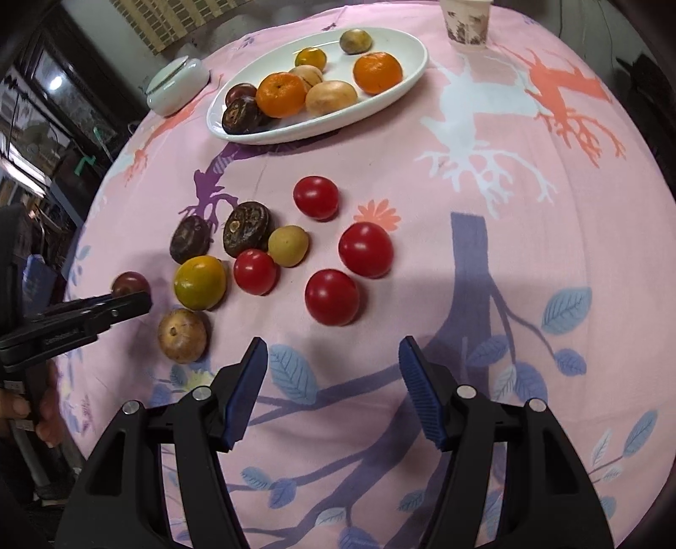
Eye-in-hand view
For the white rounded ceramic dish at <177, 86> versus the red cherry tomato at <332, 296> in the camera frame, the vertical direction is up.
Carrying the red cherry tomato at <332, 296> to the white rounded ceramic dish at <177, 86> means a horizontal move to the left in the frame.
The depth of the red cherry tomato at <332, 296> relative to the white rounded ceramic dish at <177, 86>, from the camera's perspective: closer.
